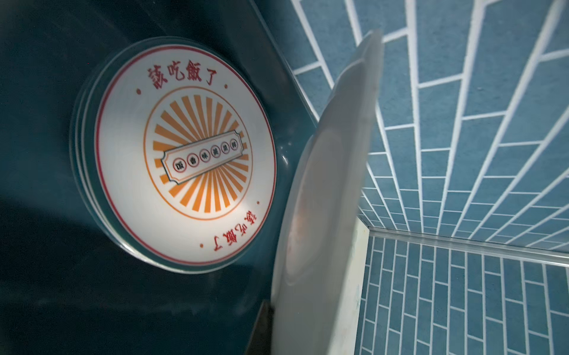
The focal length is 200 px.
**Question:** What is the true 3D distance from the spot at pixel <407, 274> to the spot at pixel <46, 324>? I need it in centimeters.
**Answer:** 92.7 centimeters

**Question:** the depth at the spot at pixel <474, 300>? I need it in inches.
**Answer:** 25.0 inches

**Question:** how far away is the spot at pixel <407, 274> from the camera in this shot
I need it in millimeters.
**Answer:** 756 millimeters

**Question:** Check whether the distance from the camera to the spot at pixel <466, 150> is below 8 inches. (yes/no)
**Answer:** no

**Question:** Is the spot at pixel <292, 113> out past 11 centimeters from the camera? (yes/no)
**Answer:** yes

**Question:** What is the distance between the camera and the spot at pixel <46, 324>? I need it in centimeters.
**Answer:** 12.0 centimeters

